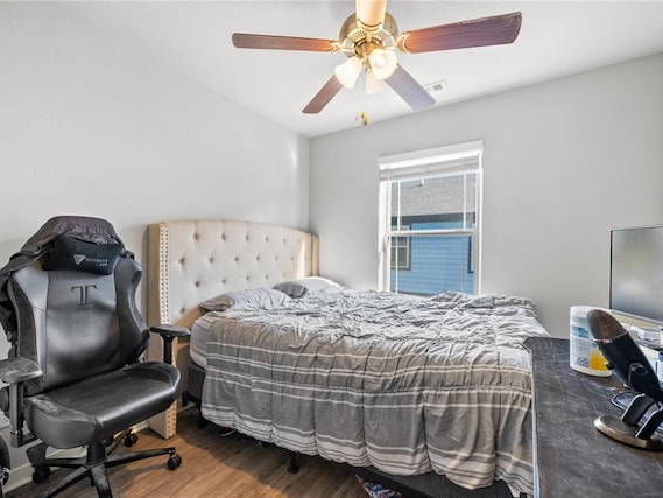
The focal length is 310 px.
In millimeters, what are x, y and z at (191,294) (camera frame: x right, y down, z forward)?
(-1042, 339, 2306)

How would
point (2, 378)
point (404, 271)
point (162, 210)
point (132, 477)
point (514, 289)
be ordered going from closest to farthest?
point (2, 378) < point (132, 477) < point (162, 210) < point (514, 289) < point (404, 271)

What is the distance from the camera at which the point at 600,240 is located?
2390mm

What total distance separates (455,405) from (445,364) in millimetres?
150

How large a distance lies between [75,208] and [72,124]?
19.0 inches

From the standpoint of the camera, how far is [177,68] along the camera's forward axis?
7.55ft

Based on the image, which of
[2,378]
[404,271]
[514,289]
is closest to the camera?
[2,378]

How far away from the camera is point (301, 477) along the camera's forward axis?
1.64m

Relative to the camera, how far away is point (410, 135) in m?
3.18

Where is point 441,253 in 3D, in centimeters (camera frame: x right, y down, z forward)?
(111, 5, 319)

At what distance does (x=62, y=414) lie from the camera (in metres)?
1.20

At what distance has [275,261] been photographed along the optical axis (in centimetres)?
314

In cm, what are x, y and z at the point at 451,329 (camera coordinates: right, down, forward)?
(67, 45, 176)

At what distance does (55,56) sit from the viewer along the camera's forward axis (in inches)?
67.4

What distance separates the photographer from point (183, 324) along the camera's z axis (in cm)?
224

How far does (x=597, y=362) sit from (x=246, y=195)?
270cm

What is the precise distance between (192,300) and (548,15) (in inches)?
114

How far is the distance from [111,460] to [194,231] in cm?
142

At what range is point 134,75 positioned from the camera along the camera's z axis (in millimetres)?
2076

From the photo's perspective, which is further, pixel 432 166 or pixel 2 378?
pixel 432 166

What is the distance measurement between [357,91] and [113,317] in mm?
2418

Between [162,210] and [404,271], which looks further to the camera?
[404,271]

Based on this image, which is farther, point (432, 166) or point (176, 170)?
point (432, 166)
